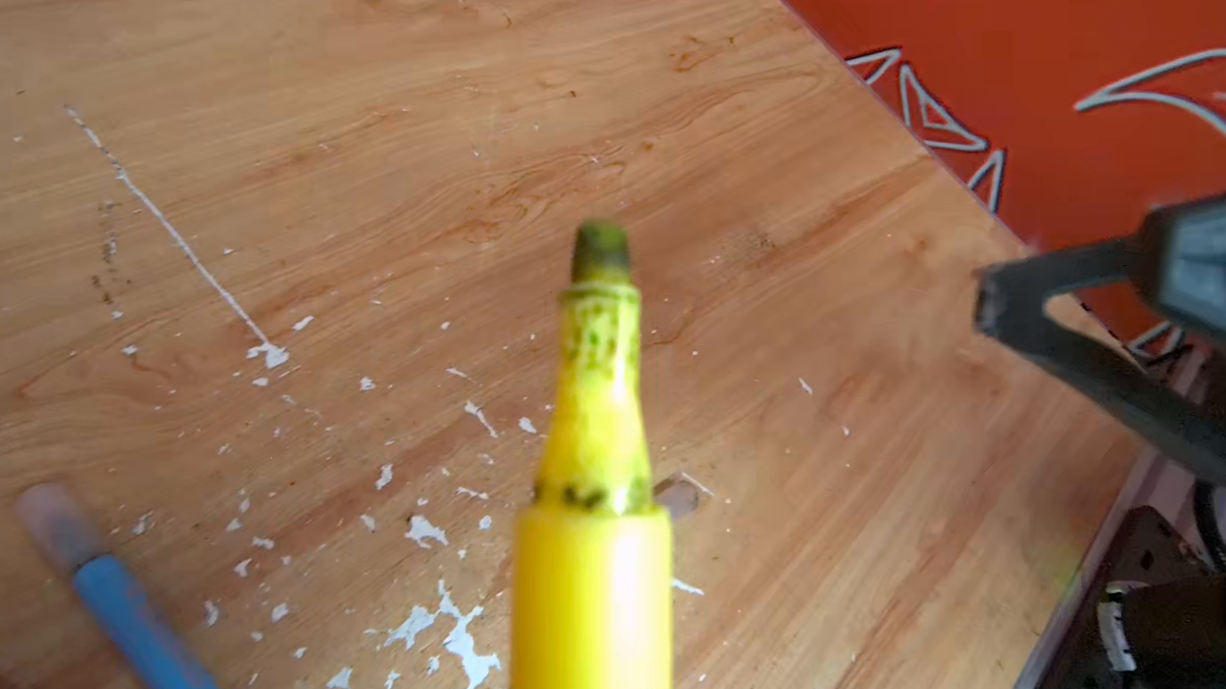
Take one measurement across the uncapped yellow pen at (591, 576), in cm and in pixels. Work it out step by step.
Physical size ≈ 1.4 cm
Opposite edges: (514, 576), (673, 577)
Size in pixels = sqrt((673 - 514)^2 + (577 - 576)^2) = 159 px
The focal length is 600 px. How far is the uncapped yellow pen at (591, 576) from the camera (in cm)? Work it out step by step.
Distance = focal length * physical size / size in pixels = 600 * 1.4 / 159 = 5.3 cm
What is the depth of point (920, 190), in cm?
49.9
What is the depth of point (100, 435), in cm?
24.9
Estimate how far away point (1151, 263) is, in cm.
9.6
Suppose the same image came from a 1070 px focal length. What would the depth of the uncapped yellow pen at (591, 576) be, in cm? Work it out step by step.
Distance = focal length * physical size / size in pixels = 1070 * 1.4 / 159 = 9.4 cm
